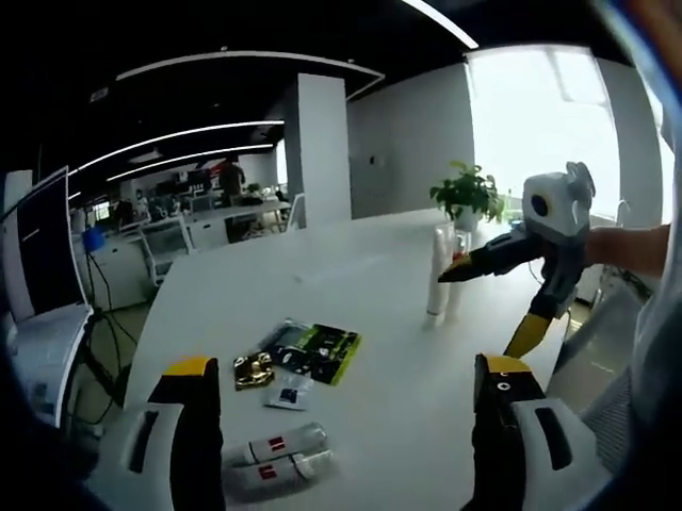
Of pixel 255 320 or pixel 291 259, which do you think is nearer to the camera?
pixel 255 320

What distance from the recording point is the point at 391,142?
9.954 ft

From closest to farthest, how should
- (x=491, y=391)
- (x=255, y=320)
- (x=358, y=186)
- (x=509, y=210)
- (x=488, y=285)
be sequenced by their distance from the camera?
(x=491, y=391), (x=255, y=320), (x=488, y=285), (x=509, y=210), (x=358, y=186)

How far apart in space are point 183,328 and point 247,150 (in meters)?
5.611

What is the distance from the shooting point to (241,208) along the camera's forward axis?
9.114 feet

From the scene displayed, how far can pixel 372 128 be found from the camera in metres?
3.270

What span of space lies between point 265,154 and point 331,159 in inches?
122.47

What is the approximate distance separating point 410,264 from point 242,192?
3992 mm

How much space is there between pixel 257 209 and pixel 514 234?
2.662 m

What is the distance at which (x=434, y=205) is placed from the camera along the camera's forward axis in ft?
9.044

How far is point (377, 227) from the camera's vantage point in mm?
1154

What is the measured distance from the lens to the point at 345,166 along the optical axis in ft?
9.882

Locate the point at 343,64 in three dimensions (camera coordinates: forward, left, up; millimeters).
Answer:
(2198, 37, 2531)

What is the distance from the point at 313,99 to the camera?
8.117ft

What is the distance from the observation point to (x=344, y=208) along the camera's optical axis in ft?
10.454

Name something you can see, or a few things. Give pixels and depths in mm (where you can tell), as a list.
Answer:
- flat green-and-black pack [317, 351]: 338 mm
- tall white bottle [438, 270]
- potted plant [469, 194]: 931 mm
- small gold packet [254, 369]: 294 mm
- small white sachet [287, 395]: 254 mm
- white table [405, 394]: 251 mm

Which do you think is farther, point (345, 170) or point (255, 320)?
point (345, 170)

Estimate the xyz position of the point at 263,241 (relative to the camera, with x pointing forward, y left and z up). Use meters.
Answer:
(1.019, 0.391, 0.068)
